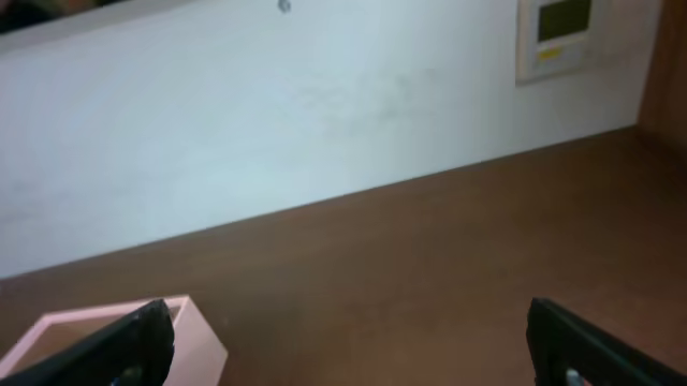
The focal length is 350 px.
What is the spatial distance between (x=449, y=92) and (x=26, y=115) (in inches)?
26.04

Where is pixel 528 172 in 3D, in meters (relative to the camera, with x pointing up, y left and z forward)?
(0.033, -0.316, 0.581)

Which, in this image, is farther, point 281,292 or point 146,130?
point 146,130

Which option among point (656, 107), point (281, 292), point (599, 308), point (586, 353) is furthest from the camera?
point (656, 107)

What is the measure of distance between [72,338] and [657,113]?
3.089ft

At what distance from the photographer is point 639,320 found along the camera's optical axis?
1.101 feet

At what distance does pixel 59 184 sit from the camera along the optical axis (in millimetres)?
584

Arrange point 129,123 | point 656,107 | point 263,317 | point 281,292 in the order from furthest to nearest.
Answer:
point 656,107 > point 129,123 > point 281,292 > point 263,317

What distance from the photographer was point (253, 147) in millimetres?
588

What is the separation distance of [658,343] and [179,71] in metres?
0.65

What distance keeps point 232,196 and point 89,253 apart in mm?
306

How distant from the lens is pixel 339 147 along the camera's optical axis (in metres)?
0.60

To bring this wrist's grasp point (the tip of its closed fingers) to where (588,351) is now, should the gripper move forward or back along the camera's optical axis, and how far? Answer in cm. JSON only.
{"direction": "back", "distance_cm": 2.4}

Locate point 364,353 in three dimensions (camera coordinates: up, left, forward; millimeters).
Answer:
(-173, -26, 372)

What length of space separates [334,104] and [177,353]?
0.41 meters

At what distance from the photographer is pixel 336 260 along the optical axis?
1.660 feet

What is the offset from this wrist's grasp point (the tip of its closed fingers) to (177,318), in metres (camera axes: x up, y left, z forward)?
(-0.093, 0.163, 0.252)

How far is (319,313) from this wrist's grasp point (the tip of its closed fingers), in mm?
355

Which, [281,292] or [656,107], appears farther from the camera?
[656,107]

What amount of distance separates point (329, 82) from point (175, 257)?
39.6 cm

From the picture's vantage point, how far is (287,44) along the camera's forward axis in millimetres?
516

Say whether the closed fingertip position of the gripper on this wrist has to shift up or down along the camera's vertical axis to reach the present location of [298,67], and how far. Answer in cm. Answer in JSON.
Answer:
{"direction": "up", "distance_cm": 22.6}

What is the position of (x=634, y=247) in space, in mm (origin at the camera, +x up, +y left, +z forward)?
(-66, -349, 408)

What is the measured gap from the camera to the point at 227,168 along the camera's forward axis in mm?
601

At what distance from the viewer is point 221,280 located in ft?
1.72

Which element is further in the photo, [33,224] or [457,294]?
[33,224]

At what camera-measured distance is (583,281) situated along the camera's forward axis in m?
0.39
